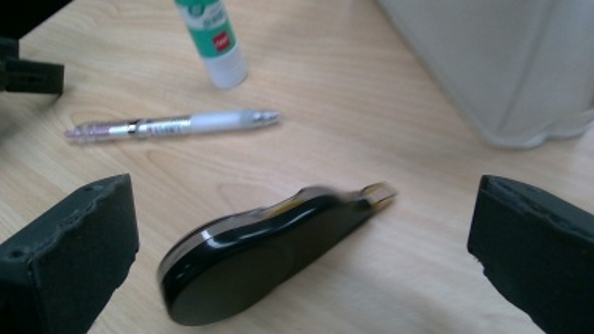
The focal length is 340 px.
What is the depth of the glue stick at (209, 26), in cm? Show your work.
Actual span ≈ 2.4 cm
Opposite edges: (190, 36), (228, 18)
Span in the image = sqrt((228 - 190)^2 + (36 - 18)^2) = 42 px
Distance = focal length * actual span / span in the image = 340 * 2.4 / 42 = 19.4 cm
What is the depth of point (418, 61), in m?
0.199
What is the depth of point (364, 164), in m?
0.167
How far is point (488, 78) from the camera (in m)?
0.135
